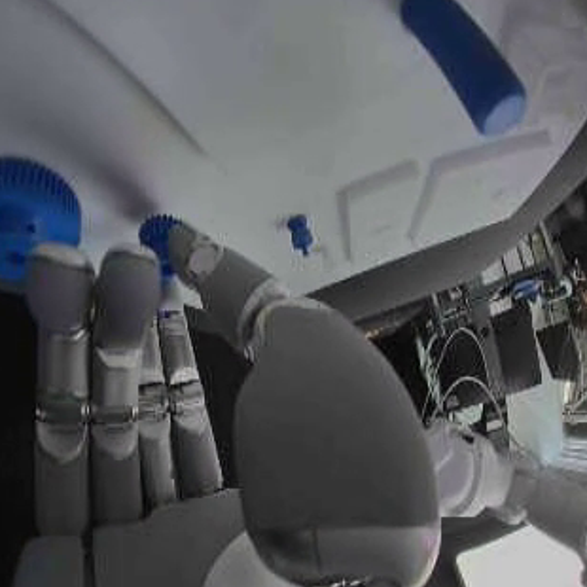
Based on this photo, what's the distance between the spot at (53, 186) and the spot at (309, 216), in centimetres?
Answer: 14.7 centimetres
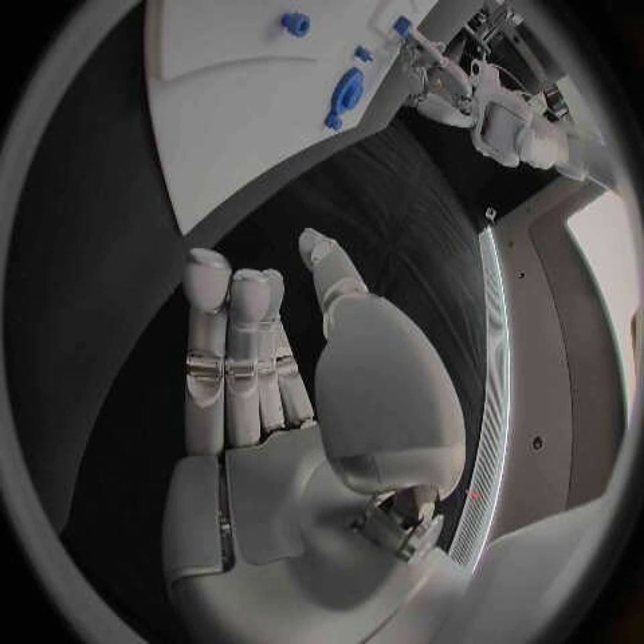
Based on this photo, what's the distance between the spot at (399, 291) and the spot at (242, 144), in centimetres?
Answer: 91.5 centimetres
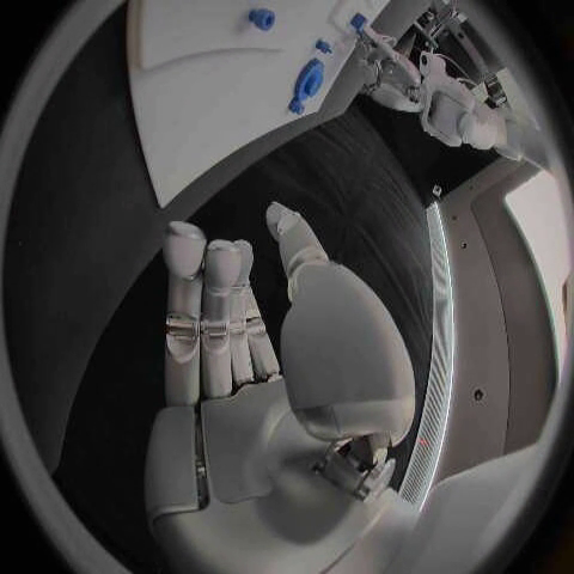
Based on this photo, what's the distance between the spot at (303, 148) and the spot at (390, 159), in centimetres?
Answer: 159.2 centimetres
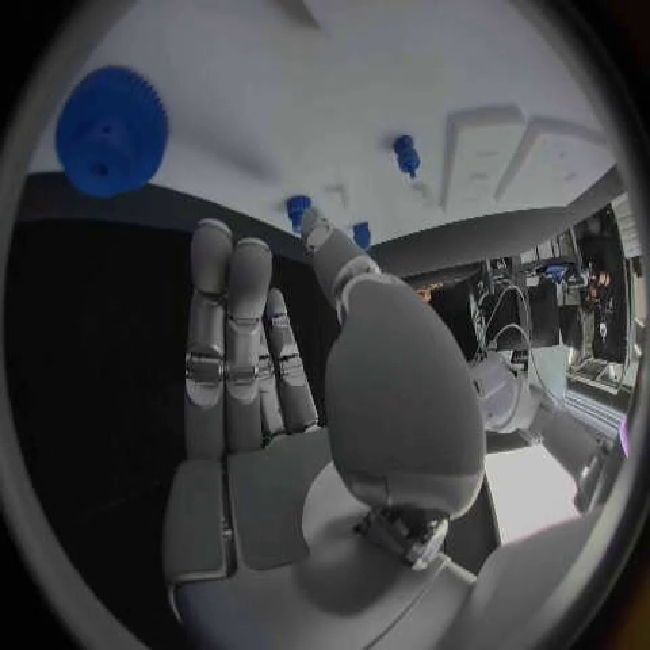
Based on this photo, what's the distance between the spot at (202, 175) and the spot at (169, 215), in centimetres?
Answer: 6.4 centimetres
